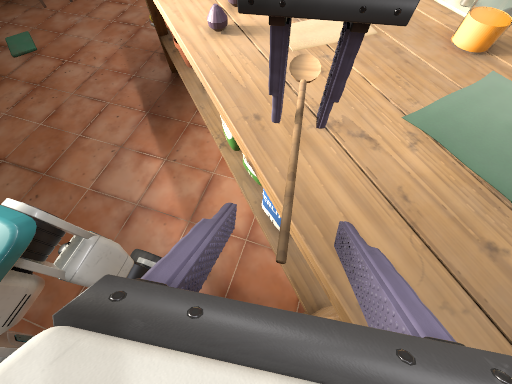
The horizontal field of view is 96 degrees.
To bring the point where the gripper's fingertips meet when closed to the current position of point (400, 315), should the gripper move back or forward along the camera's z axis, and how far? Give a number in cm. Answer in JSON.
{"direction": "back", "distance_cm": 11.1}

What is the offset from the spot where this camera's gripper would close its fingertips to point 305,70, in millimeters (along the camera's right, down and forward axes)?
(49, -212, 144)

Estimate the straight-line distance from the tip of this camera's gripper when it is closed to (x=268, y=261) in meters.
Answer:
1.016

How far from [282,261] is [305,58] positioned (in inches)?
12.43

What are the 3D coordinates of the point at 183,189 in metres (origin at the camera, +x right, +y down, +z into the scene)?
(-0.430, -0.015, 1.372)

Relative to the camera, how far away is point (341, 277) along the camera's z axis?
298mm

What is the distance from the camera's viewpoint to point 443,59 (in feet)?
1.665

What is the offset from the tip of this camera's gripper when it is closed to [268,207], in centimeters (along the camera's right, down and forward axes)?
(2.2, 3.1, 68.3)

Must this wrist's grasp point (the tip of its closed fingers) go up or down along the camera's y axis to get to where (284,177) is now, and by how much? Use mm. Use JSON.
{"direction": "up", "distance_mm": 52}

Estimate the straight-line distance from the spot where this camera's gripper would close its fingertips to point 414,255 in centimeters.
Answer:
22.1

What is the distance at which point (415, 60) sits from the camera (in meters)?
0.507

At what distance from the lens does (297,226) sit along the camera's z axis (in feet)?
1.086

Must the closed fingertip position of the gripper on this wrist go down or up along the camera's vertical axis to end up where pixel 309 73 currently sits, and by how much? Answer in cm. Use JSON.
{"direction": "up", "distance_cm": 20.6}

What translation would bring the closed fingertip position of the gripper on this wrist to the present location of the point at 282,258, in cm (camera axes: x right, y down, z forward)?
(-0.1, 3.2, 0.9)

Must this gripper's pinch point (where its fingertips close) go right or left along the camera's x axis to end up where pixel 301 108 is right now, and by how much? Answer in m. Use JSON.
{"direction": "right", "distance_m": 0.034}

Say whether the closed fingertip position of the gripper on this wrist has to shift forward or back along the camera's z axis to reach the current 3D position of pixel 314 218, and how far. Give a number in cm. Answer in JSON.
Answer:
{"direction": "forward", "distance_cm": 13.2}

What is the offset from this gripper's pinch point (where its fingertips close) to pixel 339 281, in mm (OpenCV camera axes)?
(81, 85, 91)

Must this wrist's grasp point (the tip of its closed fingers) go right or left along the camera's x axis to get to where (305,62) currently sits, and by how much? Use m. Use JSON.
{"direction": "right", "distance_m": 0.051}

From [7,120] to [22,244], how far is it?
191.8 centimetres

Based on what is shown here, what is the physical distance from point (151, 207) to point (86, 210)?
36.9 centimetres
